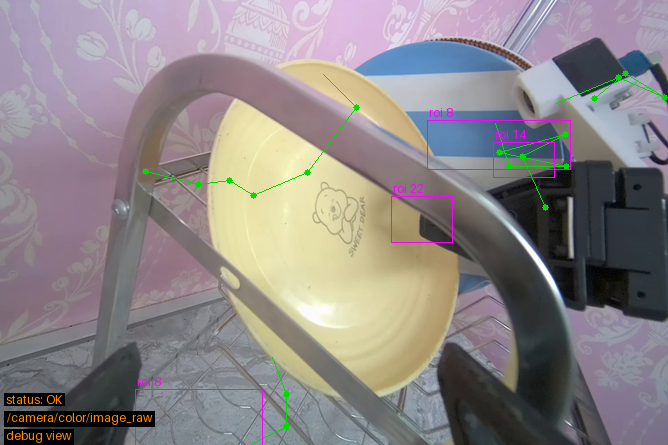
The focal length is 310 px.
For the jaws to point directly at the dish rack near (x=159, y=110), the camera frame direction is up.
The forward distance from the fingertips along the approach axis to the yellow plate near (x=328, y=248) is 11 cm.
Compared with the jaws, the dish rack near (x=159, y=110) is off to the left.
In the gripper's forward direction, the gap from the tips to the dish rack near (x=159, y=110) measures 5 cm.
